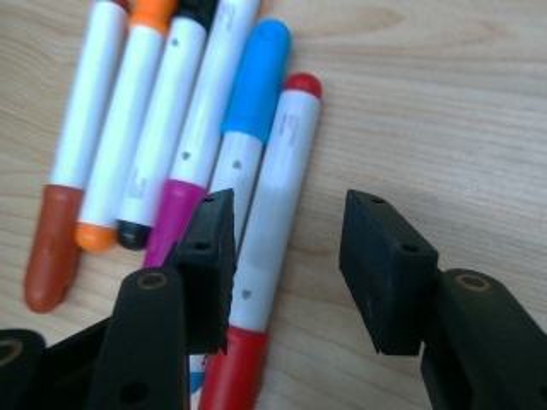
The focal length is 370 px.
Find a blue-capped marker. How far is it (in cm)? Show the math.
Position in the image: (262, 70)
Edge pixels: (222, 124), (267, 136)
Size in the image = √((267 - 222)² + (136 - 124)²) = 47 px
Real size ≈ 1.7 cm
Distance = focal length × real size / size in the image = 370 × 1.7 / 47 = 13.4 cm
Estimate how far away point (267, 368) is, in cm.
12.7
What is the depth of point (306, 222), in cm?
13.4
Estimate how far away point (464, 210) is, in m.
0.124
